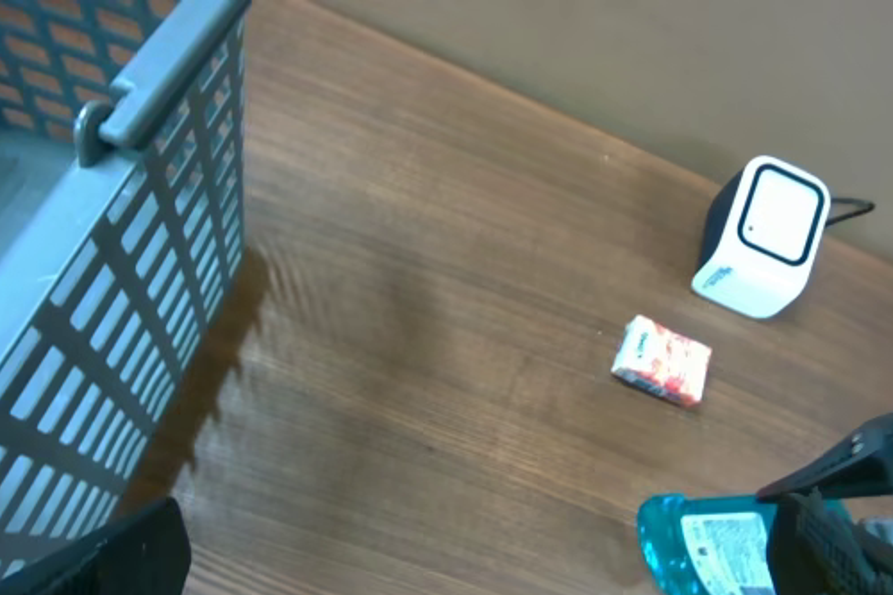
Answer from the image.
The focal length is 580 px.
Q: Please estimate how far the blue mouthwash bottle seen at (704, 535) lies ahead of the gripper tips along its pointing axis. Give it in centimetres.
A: 19.4 cm
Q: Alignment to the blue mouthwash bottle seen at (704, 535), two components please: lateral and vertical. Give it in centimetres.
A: right by 13.9 cm; down by 20.4 cm
